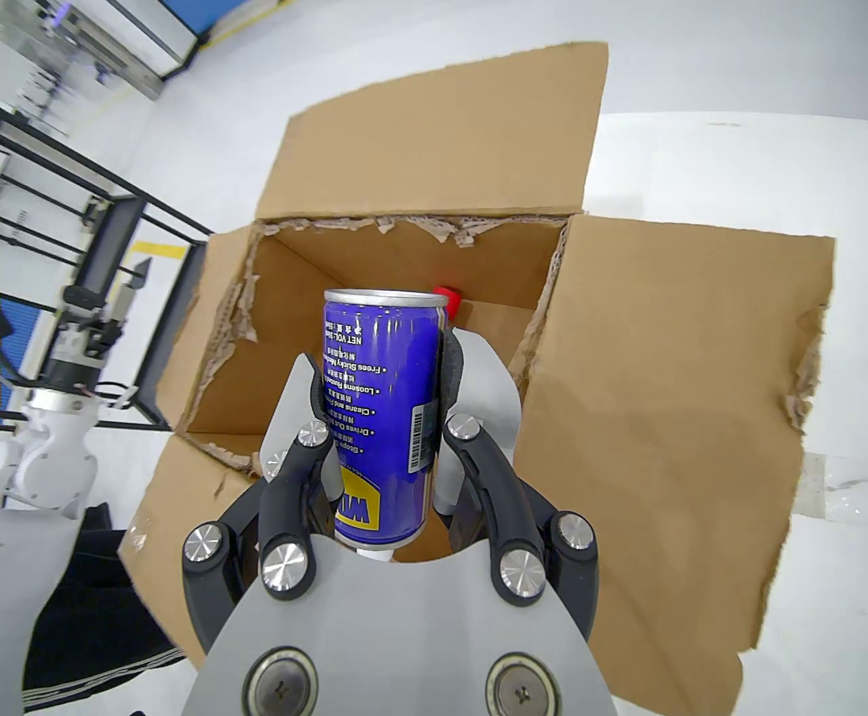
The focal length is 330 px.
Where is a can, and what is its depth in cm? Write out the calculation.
Position in the image: (382, 414)
Endpoints: (376, 548), (385, 290)
Span in pixels = √((385 − 376)² + (548 − 290)²) = 258 px
Real span ≈ 8.6 cm
Depth = focal length × real span ÷ span in pixels = 330 × 8.6 ÷ 258 = 11.0 cm
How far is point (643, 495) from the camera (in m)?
0.14
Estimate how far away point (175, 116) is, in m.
2.97
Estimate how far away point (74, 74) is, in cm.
324.3
